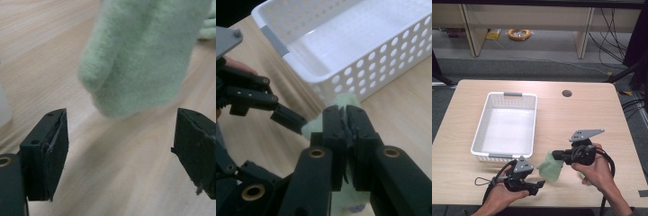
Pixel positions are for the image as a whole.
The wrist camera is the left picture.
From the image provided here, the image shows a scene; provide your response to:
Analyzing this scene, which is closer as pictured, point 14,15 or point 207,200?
point 207,200

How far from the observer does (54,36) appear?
0.604 ft

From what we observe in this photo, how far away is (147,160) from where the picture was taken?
0.458 ft

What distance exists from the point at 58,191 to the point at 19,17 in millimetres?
165

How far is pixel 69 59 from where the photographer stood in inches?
6.83

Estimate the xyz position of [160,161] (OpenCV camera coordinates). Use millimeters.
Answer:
(38, 39, 141)

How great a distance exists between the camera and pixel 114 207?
0.396 ft

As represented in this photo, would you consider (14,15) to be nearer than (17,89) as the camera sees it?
No

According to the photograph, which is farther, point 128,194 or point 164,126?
point 164,126

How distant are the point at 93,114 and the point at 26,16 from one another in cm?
12.4

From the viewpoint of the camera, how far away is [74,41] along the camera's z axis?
18.5 centimetres

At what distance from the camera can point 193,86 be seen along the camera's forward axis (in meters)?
0.184

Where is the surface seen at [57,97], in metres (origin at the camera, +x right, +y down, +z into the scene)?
(-0.040, -0.008, 0.152)

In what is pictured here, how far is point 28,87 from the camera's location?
15.1 cm

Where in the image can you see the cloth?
[141, 54]

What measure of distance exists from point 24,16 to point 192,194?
0.212 meters

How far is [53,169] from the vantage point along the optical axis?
2.98 inches
